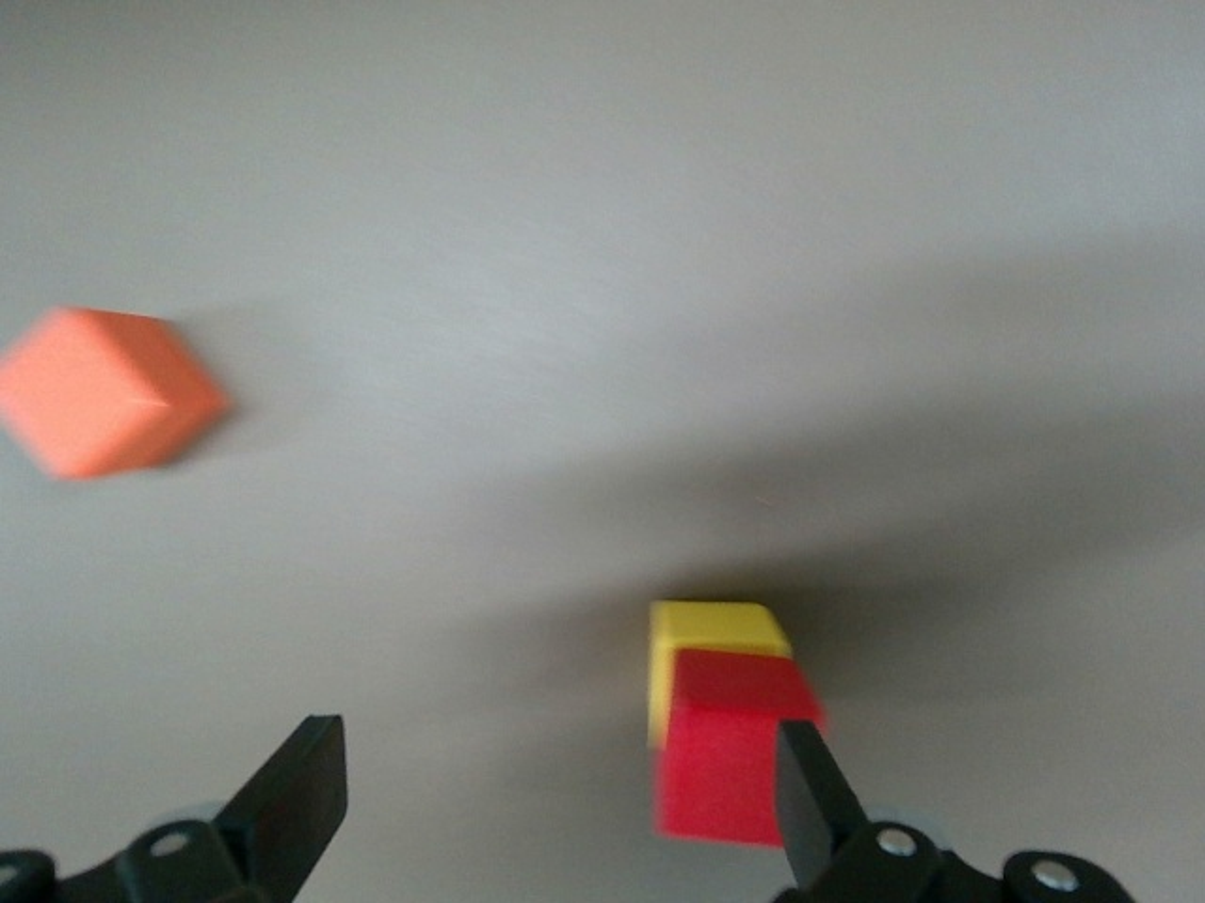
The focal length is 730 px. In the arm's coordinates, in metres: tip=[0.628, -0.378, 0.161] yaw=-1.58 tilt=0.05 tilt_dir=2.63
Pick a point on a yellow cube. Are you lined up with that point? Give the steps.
Yellow cube: pixel (684, 625)
Where the gripper would land: (594, 550)
Error right in the image ≈ 0.037 m
Error up in the image ≈ -0.024 m
Image right, in the arm's axes = (cos(yaw), sin(yaw)) = (cos(-1.58), sin(-1.58)) = (-0.009, -1.000)
Image up, in the arm's axes = (-sin(yaw), cos(yaw)) = (1.000, -0.009)
Move = error right × image right + error up × image up = 0.037 × (-0.009, -1.000) + (-0.024) × (1.000, -0.009) = (-0.024, -0.037) m
New position = tip + move = (0.628, -0.378) + (-0.024, -0.037) = (0.604, -0.415) m
Length of the move = √((-0.024)² + (-0.037)²) = 0.044 m
Lined up (within 0.02 m)? 0.044 ≥ 0.02, so no
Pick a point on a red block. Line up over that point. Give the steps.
Red block: pixel (729, 704)
Where the gripper would land: (594, 550)
Error right in the image ≈ 0.046 m
Error up in the image ≈ -0.025 m
Image right, in the arm's axes = (cos(yaw), sin(yaw)) = (cos(-1.58), sin(-1.58)) = (-0.009, -1.000)
Image up, in the arm's axes = (-sin(yaw), cos(yaw)) = (1.000, -0.009)
Move = error right × image right + error up × image up = 0.046 × (-0.009, -1.000) + (-0.025) × (1.000, -0.009) = (-0.025, -0.046) m
New position = tip + move = (0.628, -0.378) + (-0.025, -0.046) = (0.603, -0.424) m
Length of the move = √((-0.025)² + (-0.046)²) = 0.052 m
Lined up to begin with (within 0.02 m)? 0.052 ≥ 0.02, so no
